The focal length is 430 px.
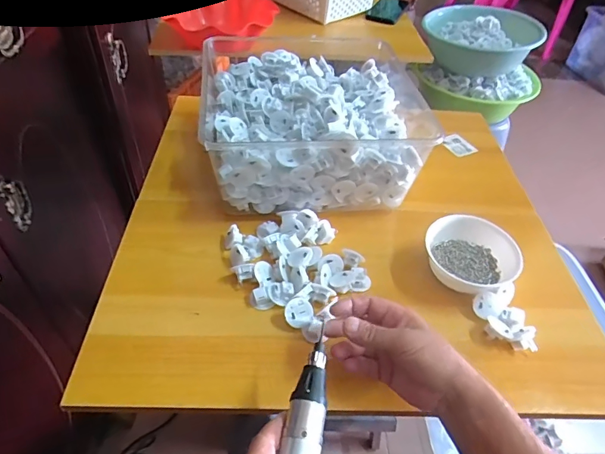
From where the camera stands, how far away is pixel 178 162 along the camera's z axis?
0.685 metres

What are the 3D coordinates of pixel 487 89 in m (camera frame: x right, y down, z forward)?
(0.455, -0.340, 1.071)

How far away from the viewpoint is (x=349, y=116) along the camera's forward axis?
2.005 ft

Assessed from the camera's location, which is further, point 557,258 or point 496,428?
point 557,258

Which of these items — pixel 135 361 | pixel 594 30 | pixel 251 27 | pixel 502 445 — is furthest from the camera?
pixel 594 30

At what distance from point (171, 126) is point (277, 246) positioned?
333 mm

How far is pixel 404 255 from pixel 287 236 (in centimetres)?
15.9

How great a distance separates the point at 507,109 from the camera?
1075 millimetres

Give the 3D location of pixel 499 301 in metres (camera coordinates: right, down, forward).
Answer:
(0.237, 0.089, 0.525)

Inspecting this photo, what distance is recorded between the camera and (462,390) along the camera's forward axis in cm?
37.9

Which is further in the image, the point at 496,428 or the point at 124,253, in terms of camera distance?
the point at 124,253

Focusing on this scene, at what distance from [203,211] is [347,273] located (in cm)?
22.4

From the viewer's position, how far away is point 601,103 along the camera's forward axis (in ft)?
5.664

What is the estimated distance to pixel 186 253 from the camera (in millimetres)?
556

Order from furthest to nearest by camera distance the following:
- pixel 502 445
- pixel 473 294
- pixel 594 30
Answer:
1. pixel 594 30
2. pixel 473 294
3. pixel 502 445

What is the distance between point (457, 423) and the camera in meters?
0.382

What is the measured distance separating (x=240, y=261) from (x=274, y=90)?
0.899 ft

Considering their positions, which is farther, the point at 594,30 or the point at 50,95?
the point at 594,30

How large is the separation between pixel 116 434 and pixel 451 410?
28.44 inches

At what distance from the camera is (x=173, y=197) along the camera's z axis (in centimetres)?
62.9

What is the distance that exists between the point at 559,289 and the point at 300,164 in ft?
1.238

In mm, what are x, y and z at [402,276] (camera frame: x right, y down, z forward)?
(131, 64, 568)

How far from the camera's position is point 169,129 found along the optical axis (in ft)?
2.404
